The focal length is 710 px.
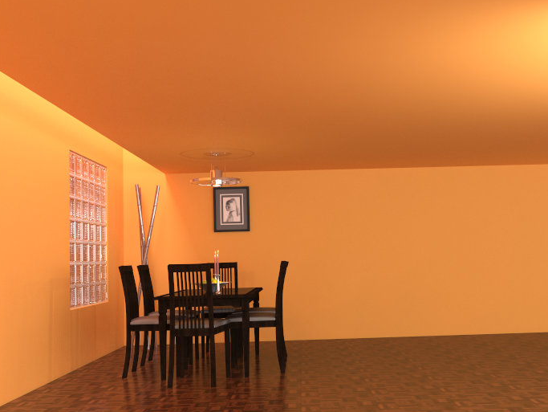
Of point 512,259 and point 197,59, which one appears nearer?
point 197,59

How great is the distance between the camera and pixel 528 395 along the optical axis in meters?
3.95

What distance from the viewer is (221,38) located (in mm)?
2918

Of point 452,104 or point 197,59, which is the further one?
point 452,104

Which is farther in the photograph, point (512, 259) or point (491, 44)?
point (512, 259)

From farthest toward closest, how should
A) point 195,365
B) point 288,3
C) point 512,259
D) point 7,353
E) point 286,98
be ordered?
point 512,259, point 195,365, point 7,353, point 286,98, point 288,3

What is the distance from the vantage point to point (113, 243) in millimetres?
6899

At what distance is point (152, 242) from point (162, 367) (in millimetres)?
2432

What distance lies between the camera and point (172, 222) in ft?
23.9

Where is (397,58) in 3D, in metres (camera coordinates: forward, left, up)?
(3.23, -0.57, 0.68)

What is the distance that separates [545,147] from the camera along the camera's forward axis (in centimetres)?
602

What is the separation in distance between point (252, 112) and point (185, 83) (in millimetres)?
802

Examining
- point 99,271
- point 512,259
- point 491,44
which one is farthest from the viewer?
point 512,259

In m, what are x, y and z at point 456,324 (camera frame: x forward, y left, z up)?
(7.09, -1.85, -1.20)

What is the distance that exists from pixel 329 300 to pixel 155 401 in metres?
3.18

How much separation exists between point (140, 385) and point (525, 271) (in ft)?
13.7

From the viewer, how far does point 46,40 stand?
9.62 ft

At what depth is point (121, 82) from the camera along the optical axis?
361 cm

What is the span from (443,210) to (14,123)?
14.0 feet

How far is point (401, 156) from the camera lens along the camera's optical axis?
6.39 meters

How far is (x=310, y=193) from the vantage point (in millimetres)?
7251

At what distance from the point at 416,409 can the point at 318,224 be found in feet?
11.9

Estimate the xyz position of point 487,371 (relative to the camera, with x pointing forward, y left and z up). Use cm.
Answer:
(482, -147, -114)
